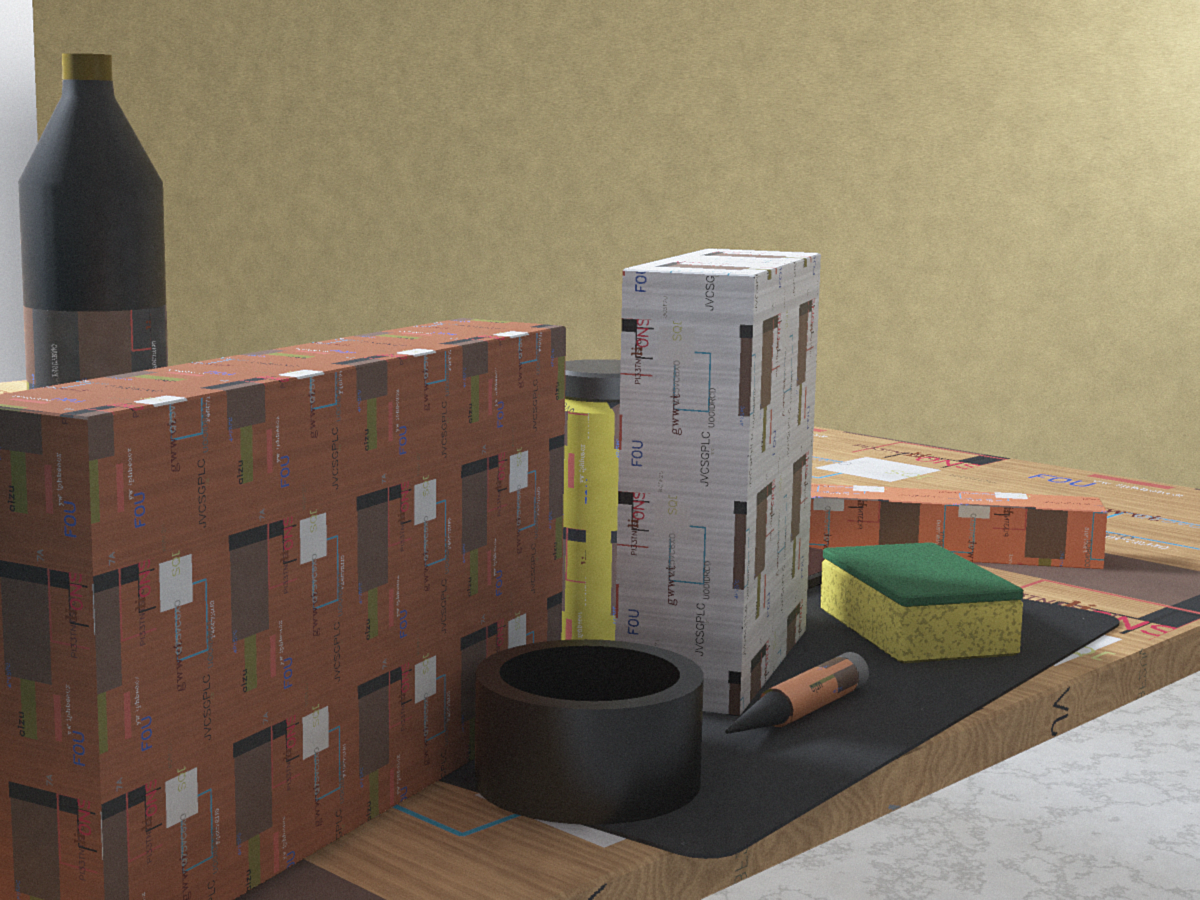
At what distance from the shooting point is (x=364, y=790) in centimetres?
69.4

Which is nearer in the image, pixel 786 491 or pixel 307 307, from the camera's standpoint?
pixel 786 491

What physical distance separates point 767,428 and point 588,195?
13.656ft

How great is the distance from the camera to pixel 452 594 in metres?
0.739

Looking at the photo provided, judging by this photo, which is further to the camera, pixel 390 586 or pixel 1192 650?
pixel 1192 650

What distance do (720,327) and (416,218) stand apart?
4.577 m

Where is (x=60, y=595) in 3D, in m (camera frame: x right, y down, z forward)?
(-0.170, 0.046, 0.555)

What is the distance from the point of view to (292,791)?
652 millimetres

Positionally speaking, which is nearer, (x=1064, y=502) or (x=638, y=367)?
(x=638, y=367)

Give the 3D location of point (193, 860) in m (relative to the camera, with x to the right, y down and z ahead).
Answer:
(-0.140, 0.141, 0.605)

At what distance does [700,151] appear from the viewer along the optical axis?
15.507 feet

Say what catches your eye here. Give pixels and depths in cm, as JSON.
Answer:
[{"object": "sponge", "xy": [922, 602], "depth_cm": 91.4}]

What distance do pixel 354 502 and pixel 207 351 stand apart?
17.536ft

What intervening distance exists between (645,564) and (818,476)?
23.85 inches

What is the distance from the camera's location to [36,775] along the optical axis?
0.572 m

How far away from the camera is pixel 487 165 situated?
512.1cm

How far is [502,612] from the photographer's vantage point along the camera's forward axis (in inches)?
30.62

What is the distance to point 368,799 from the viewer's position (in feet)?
2.288
